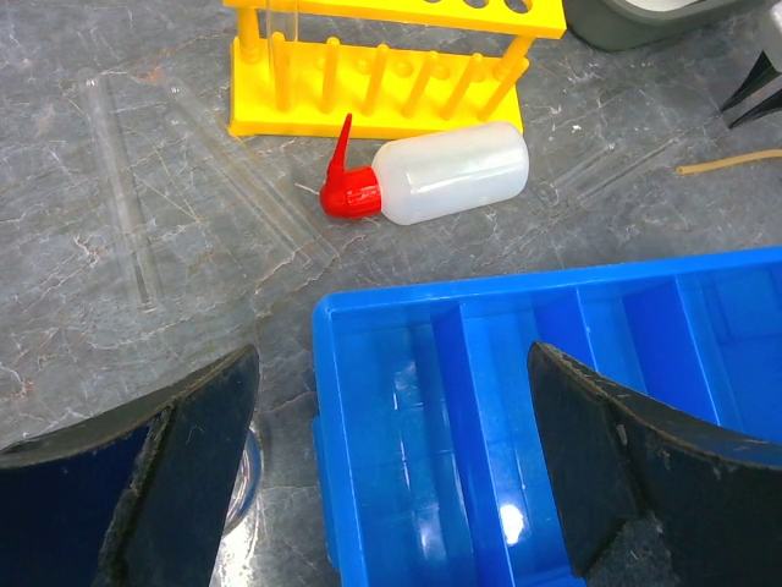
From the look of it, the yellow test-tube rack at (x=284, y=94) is 34 centimetres from the camera.
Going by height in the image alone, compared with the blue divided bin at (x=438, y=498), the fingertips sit higher.
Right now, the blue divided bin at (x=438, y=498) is 21 centimetres from the gripper tips.
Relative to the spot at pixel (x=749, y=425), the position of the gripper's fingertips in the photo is higher.
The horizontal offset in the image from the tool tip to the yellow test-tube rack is 8 centimetres to the left.
